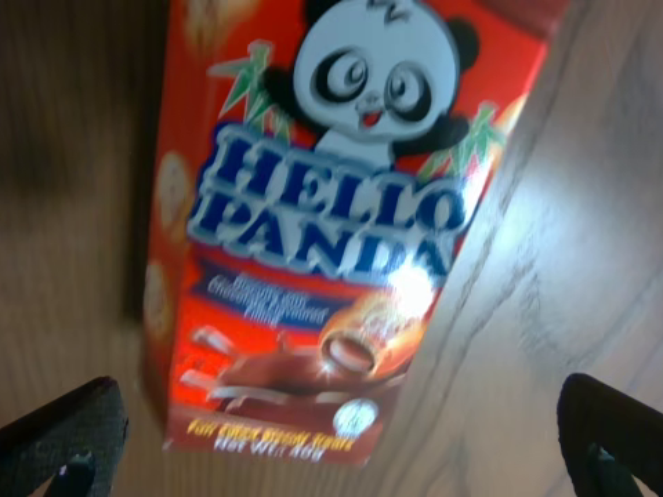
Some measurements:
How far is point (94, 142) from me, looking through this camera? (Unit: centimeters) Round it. Approximately 12 cm
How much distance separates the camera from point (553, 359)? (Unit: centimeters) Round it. Approximately 17 cm
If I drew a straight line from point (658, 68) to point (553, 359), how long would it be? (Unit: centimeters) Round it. Approximately 11 cm
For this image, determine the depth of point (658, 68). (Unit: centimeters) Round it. Approximately 12 cm
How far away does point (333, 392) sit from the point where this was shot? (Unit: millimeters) Approximately 114 mm
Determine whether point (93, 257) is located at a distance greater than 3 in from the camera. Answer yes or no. Yes
